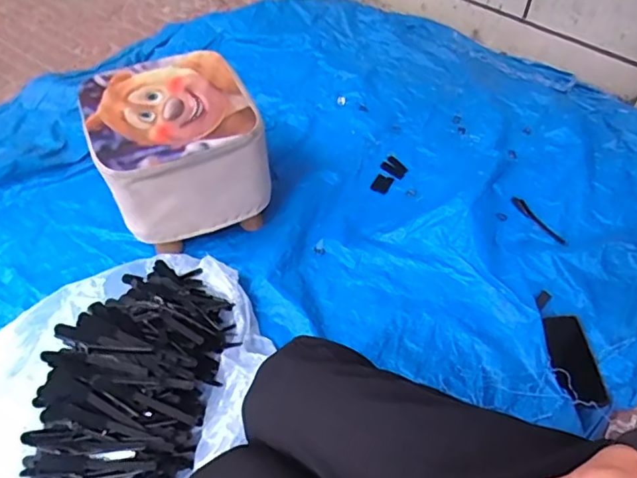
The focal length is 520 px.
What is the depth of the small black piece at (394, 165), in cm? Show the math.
Edge pixels: (383, 161), (404, 176)
True span ≈ 5.7 cm
Span in pixels = √((404 - 383)² + (176 - 161)²) = 26 px
Distance from the camera = focal length × true span / span in pixels = 520 × 5.7 / 26 = 114.0 cm
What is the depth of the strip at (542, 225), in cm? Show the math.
Edge pixels: (513, 196), (562, 244)
True span ≈ 13.9 cm
Span in pixels = √((562 - 513)² + (244 - 196)²) = 69 px
Distance from the camera = focal length × true span / span in pixels = 520 × 13.9 / 69 = 104.8 cm
